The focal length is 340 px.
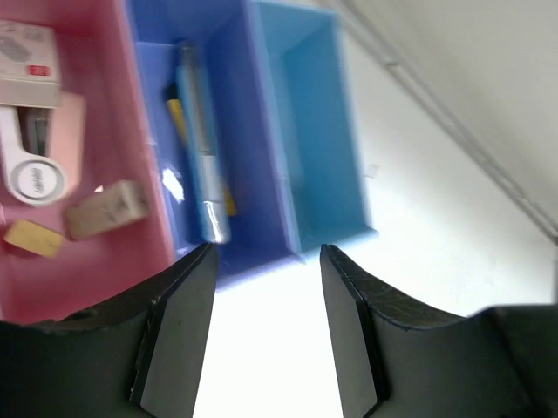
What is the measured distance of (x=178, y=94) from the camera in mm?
244

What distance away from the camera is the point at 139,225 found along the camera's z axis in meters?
0.203

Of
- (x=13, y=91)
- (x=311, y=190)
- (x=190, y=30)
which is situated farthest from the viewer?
(x=311, y=190)

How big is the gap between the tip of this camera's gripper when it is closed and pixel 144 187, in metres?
0.079

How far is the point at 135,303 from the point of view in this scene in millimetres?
84

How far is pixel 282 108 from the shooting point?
29.8 cm

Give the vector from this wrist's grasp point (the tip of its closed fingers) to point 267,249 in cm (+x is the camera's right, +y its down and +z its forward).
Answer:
(-0.4, 0.8, 8.7)

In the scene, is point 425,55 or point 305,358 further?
point 425,55

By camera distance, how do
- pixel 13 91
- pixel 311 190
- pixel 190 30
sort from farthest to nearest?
pixel 311 190 > pixel 190 30 > pixel 13 91

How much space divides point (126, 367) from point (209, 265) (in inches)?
2.81

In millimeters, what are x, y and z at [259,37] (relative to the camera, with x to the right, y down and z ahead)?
(-14, -110, 210)

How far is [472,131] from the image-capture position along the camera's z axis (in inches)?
19.66

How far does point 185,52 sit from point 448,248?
1.270 ft

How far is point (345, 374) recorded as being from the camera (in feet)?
0.311

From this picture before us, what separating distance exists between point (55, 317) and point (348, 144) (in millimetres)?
223

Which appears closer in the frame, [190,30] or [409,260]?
[190,30]

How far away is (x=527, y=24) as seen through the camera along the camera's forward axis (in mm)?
322

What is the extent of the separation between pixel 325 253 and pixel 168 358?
0.224ft

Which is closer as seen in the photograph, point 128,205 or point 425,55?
point 128,205

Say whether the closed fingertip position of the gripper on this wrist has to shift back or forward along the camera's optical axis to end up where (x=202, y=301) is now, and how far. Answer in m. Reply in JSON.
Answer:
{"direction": "back", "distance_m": 0.028}

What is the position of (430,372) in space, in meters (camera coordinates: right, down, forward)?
(0.021, 0.023, 0.049)

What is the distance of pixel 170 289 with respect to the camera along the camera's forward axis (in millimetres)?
94

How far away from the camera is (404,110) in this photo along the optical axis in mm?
405

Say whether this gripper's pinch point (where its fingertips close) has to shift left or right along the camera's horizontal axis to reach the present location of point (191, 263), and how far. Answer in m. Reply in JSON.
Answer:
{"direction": "left", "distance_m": 0.025}

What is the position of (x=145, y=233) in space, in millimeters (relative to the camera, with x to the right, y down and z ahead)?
(-80, 12, 199)

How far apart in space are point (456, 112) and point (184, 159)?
0.402 m

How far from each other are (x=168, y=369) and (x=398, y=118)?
1.262ft
